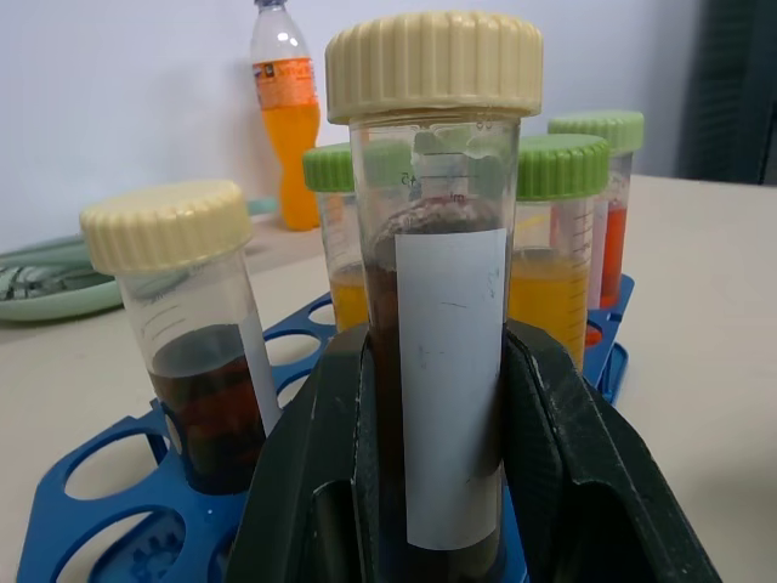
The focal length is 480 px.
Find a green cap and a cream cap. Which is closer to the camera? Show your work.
Green cap: pixel (562, 164), depth ≈ 11.9 cm
Cream cap: pixel (168, 227), depth ≈ 9.8 cm
Comparison: 9.8 < 11.9
Closer: cream cap
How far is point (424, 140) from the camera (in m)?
0.071
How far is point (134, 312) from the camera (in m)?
0.110
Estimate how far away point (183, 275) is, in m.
0.105
